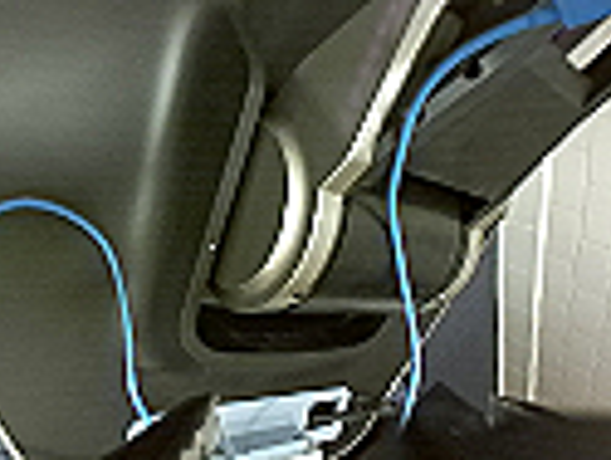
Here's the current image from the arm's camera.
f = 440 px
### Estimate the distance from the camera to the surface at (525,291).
130.2 cm.

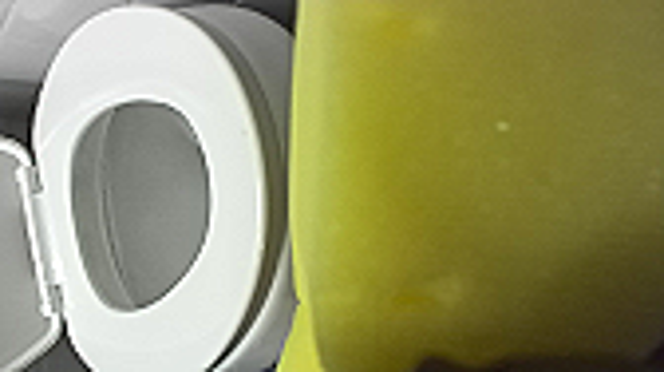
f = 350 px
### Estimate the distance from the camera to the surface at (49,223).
46.0 cm.

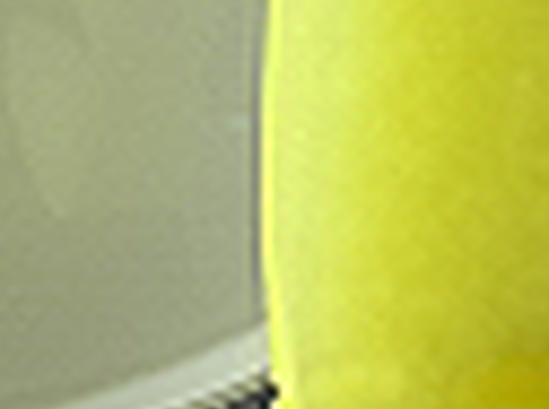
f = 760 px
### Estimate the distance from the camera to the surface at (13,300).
26.4 cm.

